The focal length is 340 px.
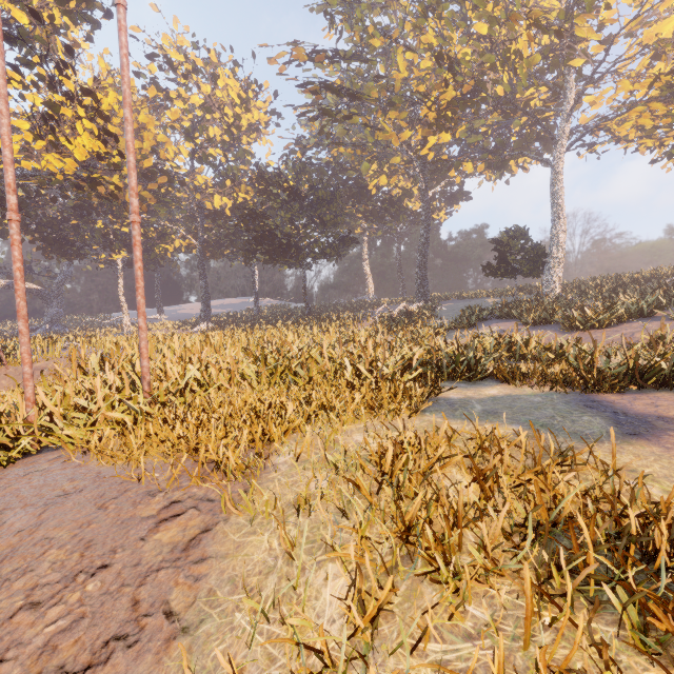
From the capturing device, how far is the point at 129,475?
4430 mm

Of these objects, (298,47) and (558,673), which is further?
(298,47)

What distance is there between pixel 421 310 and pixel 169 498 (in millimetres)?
31140

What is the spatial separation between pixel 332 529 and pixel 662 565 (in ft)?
7.56

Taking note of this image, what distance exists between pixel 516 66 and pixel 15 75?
102 ft

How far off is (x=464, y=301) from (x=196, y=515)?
1542 inches

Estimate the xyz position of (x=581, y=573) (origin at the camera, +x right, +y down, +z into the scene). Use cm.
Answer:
(148, 143, 203)

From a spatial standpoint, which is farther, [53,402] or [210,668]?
[53,402]

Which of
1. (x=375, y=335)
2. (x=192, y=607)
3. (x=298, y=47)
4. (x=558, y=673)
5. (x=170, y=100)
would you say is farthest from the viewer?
(x=170, y=100)

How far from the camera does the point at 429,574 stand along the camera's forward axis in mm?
2395

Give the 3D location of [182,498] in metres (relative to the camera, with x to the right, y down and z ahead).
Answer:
(-1.80, 1.88, 3.92)

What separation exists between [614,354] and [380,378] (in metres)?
8.70

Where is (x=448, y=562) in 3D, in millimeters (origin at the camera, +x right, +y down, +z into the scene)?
(775, 1575, 2350)

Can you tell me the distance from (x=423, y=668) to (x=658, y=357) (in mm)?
8226

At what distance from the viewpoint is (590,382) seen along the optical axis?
686 centimetres

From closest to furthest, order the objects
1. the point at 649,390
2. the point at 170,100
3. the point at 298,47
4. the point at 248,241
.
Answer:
the point at 649,390 → the point at 298,47 → the point at 248,241 → the point at 170,100

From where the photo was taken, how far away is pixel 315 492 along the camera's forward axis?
3641mm

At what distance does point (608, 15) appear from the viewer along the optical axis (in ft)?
89.6

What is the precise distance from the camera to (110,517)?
3.69 m

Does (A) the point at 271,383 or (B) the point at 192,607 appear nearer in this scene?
(B) the point at 192,607

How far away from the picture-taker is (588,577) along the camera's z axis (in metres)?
2.13

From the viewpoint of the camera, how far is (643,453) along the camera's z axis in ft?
13.3

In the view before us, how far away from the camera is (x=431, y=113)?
25.7m
